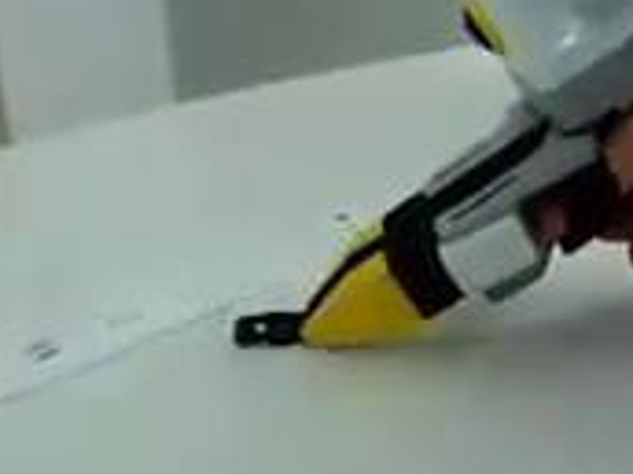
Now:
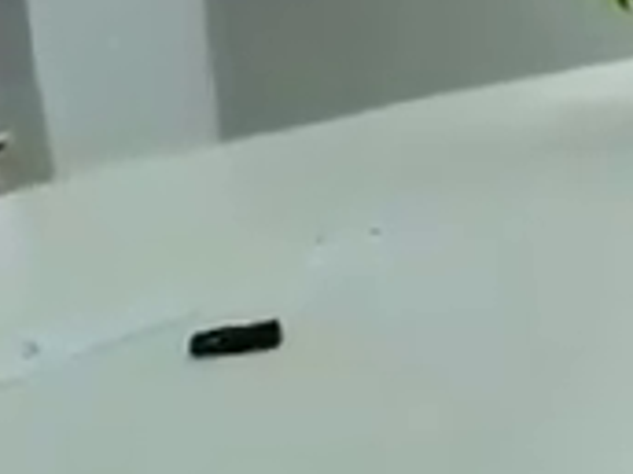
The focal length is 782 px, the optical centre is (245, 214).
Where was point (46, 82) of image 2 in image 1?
[1, 37]
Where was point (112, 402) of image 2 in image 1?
[141, 416]
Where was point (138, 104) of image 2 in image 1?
[94, 60]
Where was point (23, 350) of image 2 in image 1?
[21, 346]
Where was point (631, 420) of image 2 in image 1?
out of view
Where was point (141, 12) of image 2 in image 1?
out of view
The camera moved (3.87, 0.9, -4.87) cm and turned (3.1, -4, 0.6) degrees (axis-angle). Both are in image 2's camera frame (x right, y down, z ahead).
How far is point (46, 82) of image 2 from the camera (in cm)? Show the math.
Same point in image 1: (1, 37)
Lens distortion: too large to triangulate
Estimated depth ≈ 259.2 cm
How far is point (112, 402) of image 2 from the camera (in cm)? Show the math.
Same point in image 1: (141, 416)
Lens distortion: too large to triangulate
Estimated depth ≈ 32.2 cm
